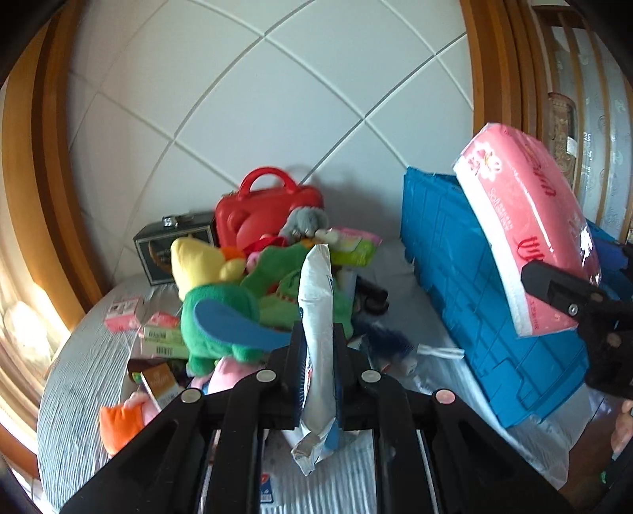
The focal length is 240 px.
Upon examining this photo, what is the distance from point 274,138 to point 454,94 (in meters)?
0.620

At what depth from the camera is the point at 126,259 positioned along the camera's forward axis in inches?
26.89

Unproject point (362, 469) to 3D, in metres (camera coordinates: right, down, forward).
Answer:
(0.067, 0.284, 0.244)

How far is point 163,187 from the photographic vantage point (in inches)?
23.97

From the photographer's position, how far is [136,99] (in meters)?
0.446

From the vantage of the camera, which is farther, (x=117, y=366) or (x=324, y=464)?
(x=117, y=366)

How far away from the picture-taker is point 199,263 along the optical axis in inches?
11.40

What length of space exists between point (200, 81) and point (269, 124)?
0.256m

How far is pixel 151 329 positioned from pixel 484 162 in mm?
523

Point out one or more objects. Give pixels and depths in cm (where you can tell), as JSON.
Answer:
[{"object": "grey striped cloth", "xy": [79, 388]}, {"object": "blue crate", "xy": [475, 285], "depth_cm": 31.8}, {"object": "pink tissue pack", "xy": [530, 229]}, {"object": "red case", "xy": [269, 210], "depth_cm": 57.0}, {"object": "dark brush", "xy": [388, 344], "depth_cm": 39.6}, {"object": "dark box", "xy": [155, 253], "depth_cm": 58.5}]

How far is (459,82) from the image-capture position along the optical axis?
0.534 meters

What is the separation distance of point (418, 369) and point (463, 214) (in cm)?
26.1

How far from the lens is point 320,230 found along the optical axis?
0.504 metres

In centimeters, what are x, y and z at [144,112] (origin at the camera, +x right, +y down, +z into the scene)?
(-49.9, -44.9, 47.7)

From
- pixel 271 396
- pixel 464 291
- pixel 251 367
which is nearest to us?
pixel 271 396

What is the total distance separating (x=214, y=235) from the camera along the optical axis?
23.64 inches

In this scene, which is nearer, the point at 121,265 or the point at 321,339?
the point at 321,339

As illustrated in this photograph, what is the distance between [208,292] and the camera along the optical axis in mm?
272
